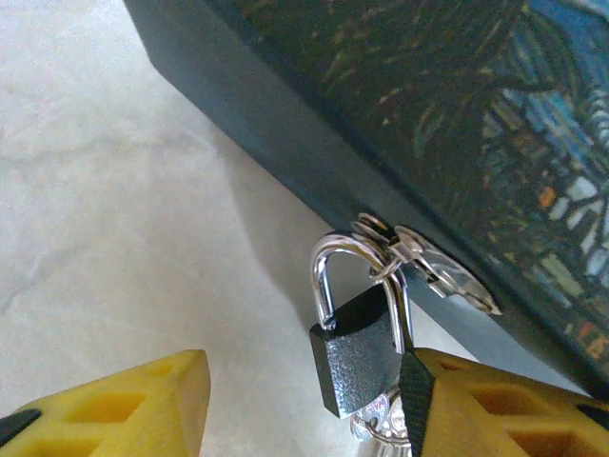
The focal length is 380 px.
Q: Distance of the padlock @ 351,367 relative to the key @ 374,425?
A: 2.7 cm
Q: Let me know the depth of the key @ 374,425.
A: 11.3 cm
Q: Range to point 346,387?
A: 10.2 cm
Q: distance from camera to point 550,388?
A: 6.8 cm
Q: The padlock @ 351,367 — depth?
A: 10.1 cm
Q: Measure the straight-line distance from point 550,388 to point 117,46.
A: 13.4 cm
Q: Please estimate how far point 346,387 lies from point 32,332.
A: 9.0 cm
